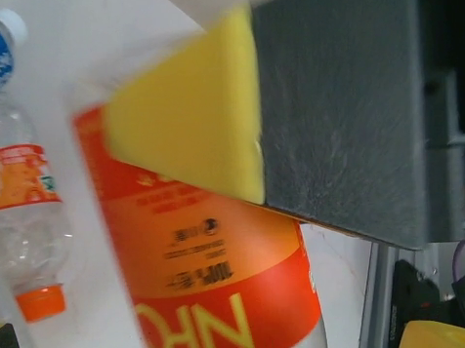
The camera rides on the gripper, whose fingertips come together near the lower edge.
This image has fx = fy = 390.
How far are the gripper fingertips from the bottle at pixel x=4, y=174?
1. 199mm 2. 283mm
1
